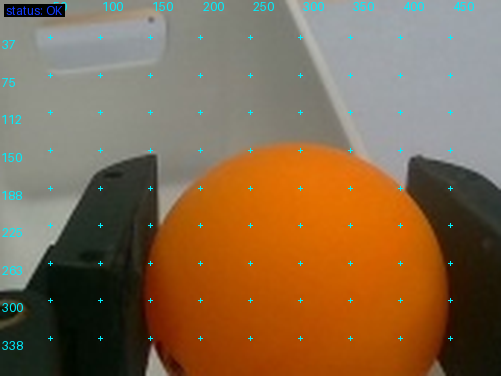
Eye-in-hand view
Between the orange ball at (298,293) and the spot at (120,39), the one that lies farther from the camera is the spot at (120,39).
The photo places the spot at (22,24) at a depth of 7 inches.
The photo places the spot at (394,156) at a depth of 11 inches.
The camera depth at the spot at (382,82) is 12 inches.
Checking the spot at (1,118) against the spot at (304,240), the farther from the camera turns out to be the spot at (1,118).
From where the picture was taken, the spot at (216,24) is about 8 inches away.
